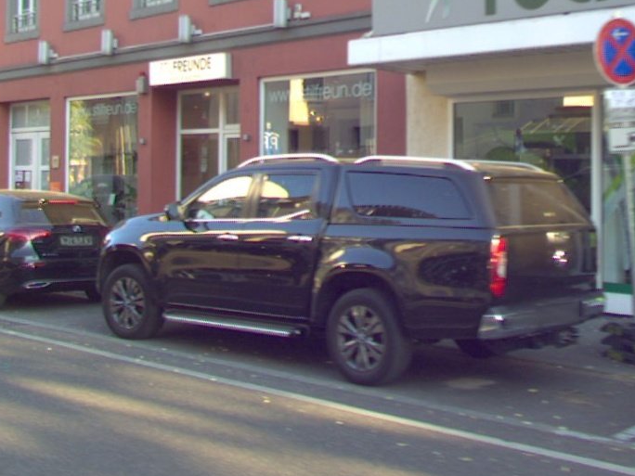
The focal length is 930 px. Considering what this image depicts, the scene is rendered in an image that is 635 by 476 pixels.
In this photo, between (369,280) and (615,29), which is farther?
(615,29)

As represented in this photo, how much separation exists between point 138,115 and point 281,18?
5697mm

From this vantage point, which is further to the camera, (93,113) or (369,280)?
(93,113)

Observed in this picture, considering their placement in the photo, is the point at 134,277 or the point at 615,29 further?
the point at 134,277

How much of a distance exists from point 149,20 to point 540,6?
884cm

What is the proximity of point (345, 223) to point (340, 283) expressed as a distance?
48cm

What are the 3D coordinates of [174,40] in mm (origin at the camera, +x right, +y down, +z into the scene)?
(-2394, -3262, 15714)

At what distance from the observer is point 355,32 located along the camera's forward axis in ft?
42.1

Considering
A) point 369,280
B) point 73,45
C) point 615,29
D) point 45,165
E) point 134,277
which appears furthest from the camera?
point 45,165

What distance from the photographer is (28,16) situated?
19.6 meters

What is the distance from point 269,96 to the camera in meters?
14.5

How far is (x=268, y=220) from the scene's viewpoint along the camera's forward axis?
8104mm

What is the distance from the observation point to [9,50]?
782 inches

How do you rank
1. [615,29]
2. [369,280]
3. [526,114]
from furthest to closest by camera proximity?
[526,114] → [615,29] → [369,280]

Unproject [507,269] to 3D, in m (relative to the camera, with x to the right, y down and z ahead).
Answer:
(1.36, 0.22, 6.53)

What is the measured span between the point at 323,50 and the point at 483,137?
2.99 meters

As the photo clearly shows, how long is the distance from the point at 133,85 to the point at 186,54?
1.69 meters

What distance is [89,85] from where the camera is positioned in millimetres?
17612

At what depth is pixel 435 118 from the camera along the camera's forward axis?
11.8 m

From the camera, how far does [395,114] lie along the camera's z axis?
12.4 metres

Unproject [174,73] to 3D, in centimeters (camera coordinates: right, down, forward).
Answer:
(-236, -266, 1548)

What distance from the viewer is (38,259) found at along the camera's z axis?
446 inches

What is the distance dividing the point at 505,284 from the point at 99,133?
14.2m
